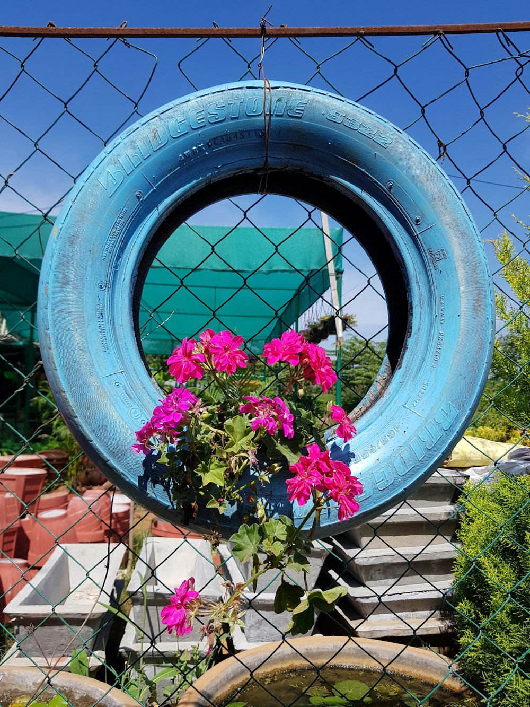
Relative to the camera, the blue tire planter at [311, 173] sits at a depth of 0.96m.
Of the terracotta pot at [50, 535] and the rectangular concrete planter at [398, 563], the one with the larger depth is the terracotta pot.
In this image, the depth of the spot at [406, 601] is roughly 1.47m.
The spot at [456, 392] appears at a camera distance of 0.93m.
